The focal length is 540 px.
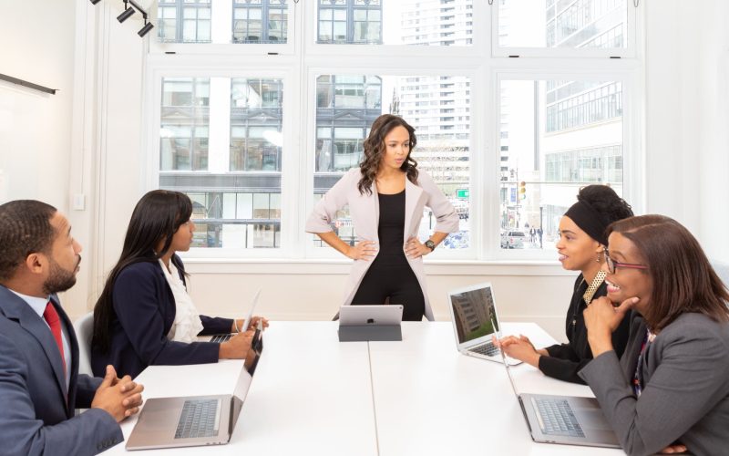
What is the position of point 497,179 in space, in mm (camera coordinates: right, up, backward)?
(991, 362, -3975)

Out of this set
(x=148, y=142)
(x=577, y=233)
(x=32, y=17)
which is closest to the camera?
(x=577, y=233)

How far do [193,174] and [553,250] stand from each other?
9.00 feet

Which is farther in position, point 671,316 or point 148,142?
point 148,142

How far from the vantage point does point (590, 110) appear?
4.04m

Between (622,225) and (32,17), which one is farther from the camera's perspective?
(32,17)

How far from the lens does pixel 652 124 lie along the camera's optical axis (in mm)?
3881

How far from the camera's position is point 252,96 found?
13.0 ft

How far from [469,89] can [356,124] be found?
88cm

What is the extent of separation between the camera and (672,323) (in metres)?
1.20

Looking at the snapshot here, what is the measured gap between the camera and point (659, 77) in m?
3.89

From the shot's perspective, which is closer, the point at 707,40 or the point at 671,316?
the point at 671,316

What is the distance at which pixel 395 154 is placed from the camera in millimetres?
2855

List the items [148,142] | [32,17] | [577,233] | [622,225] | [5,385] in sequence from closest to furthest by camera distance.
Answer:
[5,385], [622,225], [577,233], [32,17], [148,142]

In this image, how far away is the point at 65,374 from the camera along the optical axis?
1318 millimetres

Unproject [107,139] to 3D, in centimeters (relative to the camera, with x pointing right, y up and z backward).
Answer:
(-182, 62, -379)

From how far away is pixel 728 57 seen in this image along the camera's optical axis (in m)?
3.49

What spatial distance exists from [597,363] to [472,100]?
301cm

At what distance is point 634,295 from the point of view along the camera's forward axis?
128cm

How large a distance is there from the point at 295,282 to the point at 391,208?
1.29m

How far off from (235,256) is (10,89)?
1.72 meters

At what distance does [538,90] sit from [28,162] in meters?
3.49

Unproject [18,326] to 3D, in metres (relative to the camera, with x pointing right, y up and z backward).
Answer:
(-0.76, -0.22, -1.17)
